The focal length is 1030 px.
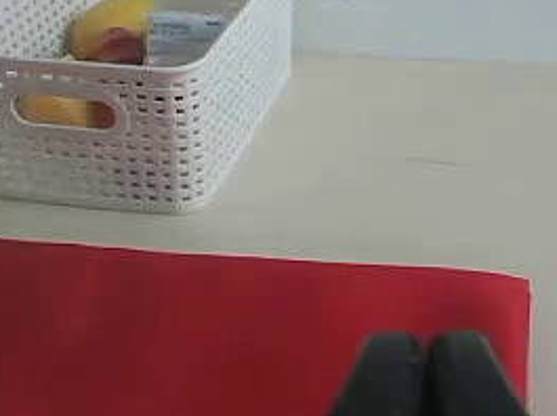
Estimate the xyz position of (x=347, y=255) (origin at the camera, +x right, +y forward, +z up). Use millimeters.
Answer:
(34, 519, -24)

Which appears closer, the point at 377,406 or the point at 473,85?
the point at 377,406

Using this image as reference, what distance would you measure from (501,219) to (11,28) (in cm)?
29.9

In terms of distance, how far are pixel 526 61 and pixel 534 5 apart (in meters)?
0.04

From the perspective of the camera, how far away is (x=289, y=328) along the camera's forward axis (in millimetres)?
454

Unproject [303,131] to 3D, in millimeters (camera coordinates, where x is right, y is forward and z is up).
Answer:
(15, 628, 46)

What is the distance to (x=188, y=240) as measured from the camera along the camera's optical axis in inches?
21.22

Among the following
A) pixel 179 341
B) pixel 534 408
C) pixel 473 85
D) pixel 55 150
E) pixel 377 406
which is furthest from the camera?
pixel 473 85

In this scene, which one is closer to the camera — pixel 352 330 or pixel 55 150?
pixel 352 330

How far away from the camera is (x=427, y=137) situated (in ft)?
2.02

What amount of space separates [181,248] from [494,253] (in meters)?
0.16

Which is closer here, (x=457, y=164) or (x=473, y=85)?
(x=457, y=164)

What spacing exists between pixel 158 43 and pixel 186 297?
170mm

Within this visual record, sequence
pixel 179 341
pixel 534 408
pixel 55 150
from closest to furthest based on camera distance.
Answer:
pixel 534 408 < pixel 179 341 < pixel 55 150

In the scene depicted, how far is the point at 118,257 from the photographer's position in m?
0.50

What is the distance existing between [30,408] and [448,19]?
386mm

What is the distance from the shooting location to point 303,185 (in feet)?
1.89

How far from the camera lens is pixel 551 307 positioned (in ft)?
1.56

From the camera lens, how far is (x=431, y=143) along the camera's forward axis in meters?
0.61

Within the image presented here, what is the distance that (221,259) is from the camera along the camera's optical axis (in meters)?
0.49

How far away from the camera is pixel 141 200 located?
56.1 cm

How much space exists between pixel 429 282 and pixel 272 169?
15.8cm

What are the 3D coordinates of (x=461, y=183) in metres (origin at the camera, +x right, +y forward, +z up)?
(0.101, 0.568, 0.013)
